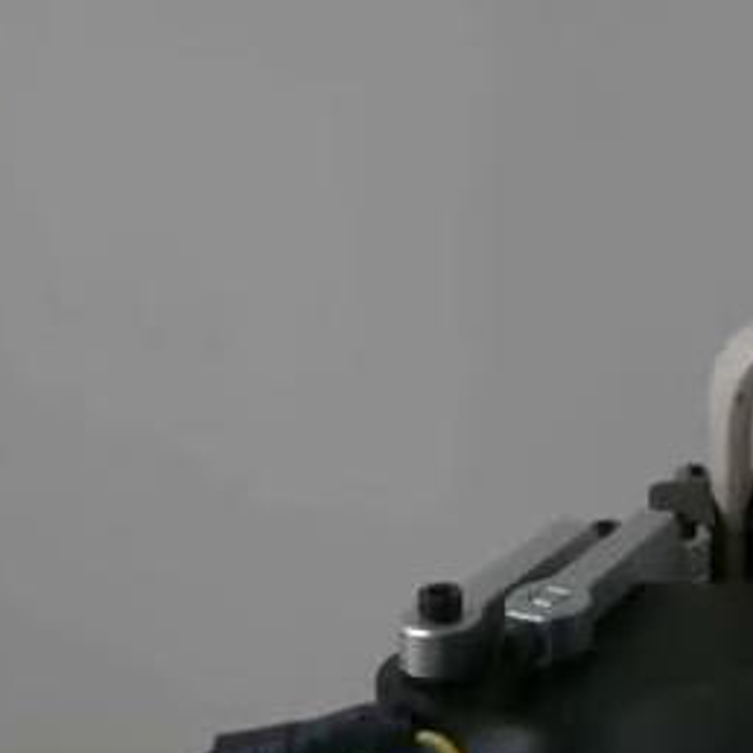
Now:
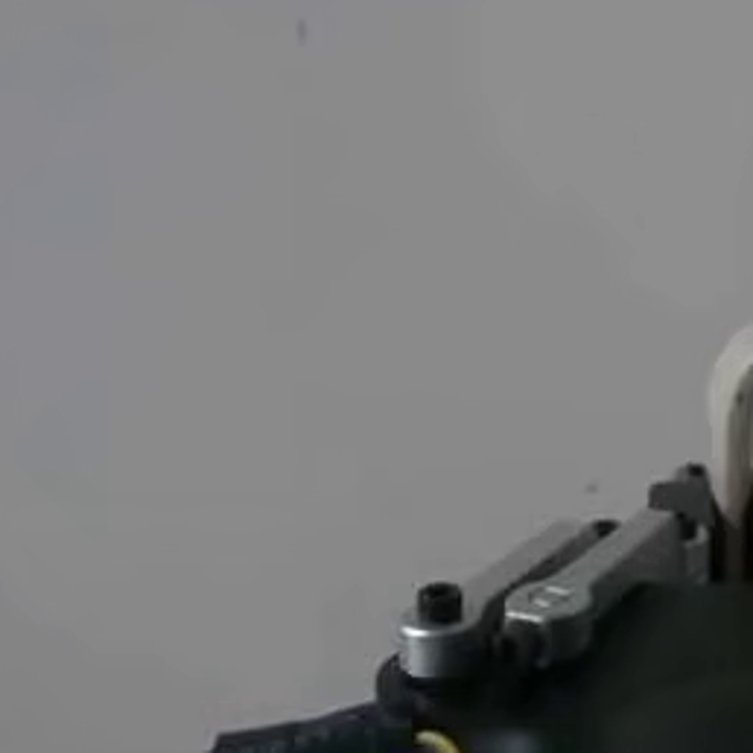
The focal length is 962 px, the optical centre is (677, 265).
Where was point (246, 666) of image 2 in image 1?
[453, 531]
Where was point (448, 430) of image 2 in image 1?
[667, 326]
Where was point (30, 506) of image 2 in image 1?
[277, 358]
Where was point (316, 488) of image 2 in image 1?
[537, 370]
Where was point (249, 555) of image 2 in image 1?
[468, 427]
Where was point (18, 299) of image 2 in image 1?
[289, 165]
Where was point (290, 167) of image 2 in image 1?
[548, 63]
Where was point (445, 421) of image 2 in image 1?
[665, 318]
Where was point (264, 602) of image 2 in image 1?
[476, 472]
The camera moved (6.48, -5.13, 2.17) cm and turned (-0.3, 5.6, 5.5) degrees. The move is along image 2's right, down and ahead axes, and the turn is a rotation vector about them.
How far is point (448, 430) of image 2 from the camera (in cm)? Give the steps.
In image 1: (667, 326)
Lens distortion: small
With the camera's turn undone = (667, 326) rotated by (0.3, -5.6, -5.5) degrees = (578, 326)
Parallax in x = 578 − 448 = 130 px
Pixels from centre = 578 − 677 = -99 px
Depth = (focal length × move right − pixels from centre × move ahead) ÷ parallax = (962 × 6.48 − (-99) × 2.17) ÷ 130 = (6233.76 − (-214.83)) ÷ 130 = 6448.59 ÷ 130 = 49.6 cm
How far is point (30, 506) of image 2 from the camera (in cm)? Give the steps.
In image 1: (277, 358)
Lens distortion: too large to triangulate
Depth ≈ 48.8 cm
